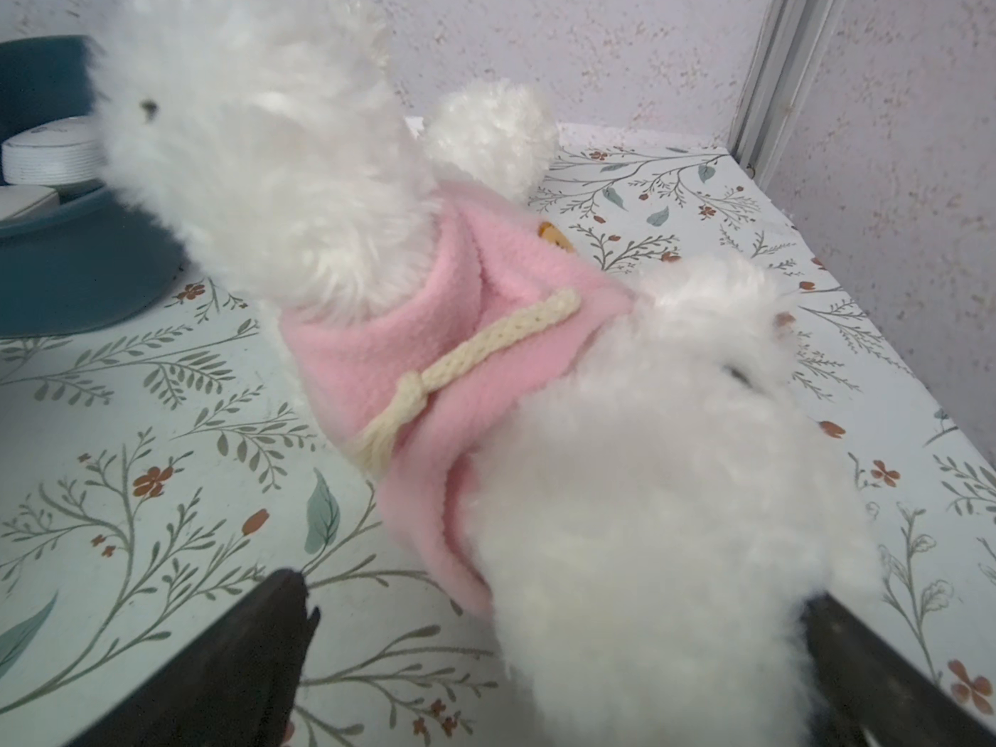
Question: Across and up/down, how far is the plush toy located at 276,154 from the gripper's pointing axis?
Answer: Aligning the claw with the plush toy located at 276,154 in the end effector's frame takes 0.048 m to the left and 0.076 m up.

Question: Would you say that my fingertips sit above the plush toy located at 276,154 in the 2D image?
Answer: No.

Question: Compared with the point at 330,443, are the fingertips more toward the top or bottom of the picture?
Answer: The fingertips are closer to the bottom edge than the point at 330,443.

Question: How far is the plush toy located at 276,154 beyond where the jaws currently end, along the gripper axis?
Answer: In the pointing direction, the distance still to close between the jaws and the plush toy located at 276,154 is 0.026 m.

